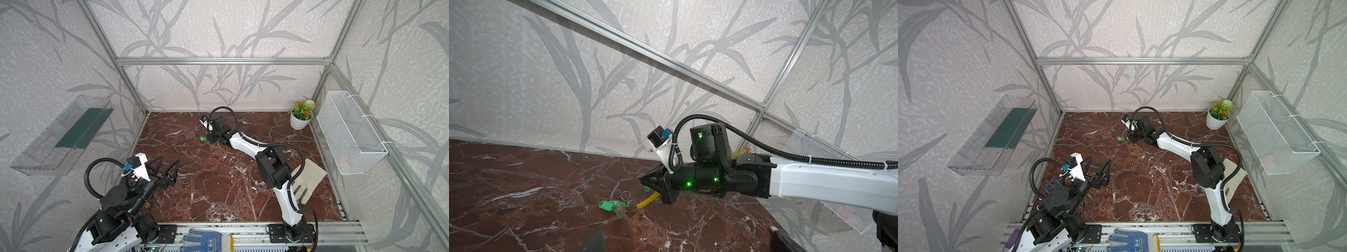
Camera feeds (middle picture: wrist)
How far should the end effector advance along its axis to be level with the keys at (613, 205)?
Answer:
29.2 centimeters.
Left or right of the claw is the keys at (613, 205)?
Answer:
left
